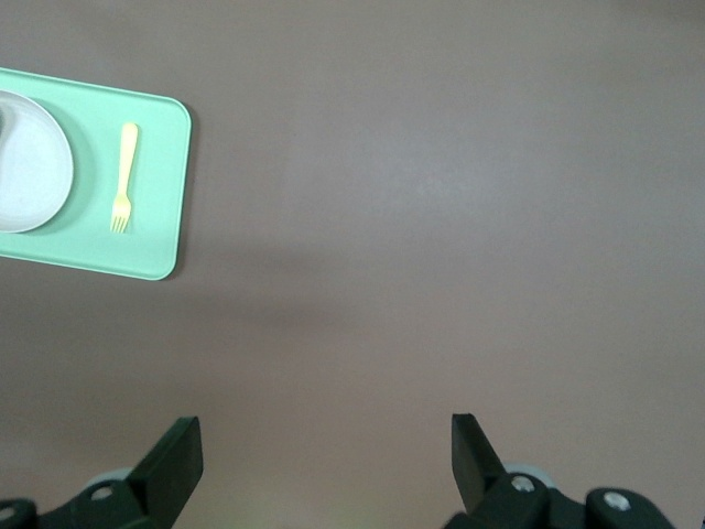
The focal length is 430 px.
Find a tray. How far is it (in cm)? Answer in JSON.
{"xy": [77, 239], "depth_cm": 63.1}
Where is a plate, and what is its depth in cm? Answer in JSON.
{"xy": [35, 151], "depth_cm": 61.0}
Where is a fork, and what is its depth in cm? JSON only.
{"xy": [128, 142], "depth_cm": 61.0}
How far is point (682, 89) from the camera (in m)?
0.61
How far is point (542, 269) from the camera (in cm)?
64.8
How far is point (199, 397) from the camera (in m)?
0.67
